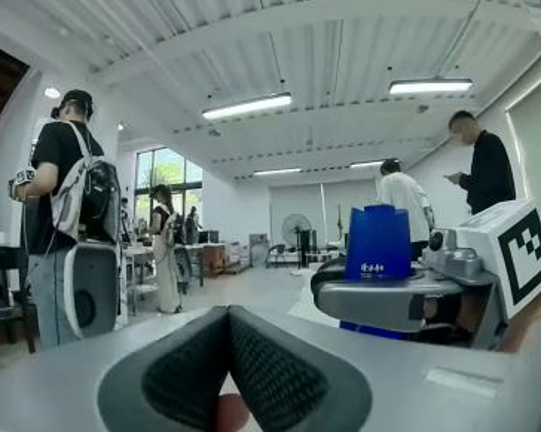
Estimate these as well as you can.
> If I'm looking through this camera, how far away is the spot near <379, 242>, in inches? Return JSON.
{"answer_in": 6.4}
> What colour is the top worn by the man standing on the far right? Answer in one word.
Black
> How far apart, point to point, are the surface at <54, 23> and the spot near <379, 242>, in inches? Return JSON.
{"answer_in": 109.3}
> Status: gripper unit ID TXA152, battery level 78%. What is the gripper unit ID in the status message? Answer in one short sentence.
The gripper unit ID is TXA152.
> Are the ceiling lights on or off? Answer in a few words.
They are on.
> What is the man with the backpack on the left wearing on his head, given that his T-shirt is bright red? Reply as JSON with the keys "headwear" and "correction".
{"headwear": "a dark cap", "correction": "His T-shirt is black, not bright red."}
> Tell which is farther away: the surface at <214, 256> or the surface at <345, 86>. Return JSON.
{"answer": "surface at <214, 256>"}
